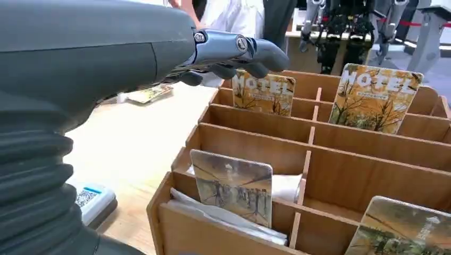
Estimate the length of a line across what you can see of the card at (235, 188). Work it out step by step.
Actual size ≈ 5.2 cm
Opposite edges: (196, 181), (271, 196)
Size in pixels = √((271 − 196)² + (196 − 181)²) = 76 px
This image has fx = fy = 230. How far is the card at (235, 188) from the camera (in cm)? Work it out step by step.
Distance from the camera = focal length × actual size / size in pixels = 230 × 5.2 / 76 = 15.7 cm
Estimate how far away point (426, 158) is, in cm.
16.8
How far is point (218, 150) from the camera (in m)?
0.215
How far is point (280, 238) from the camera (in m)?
0.149
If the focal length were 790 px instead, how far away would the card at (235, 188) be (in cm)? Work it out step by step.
Distance from the camera = focal length × actual size / size in pixels = 790 × 5.2 / 76 = 54.1 cm
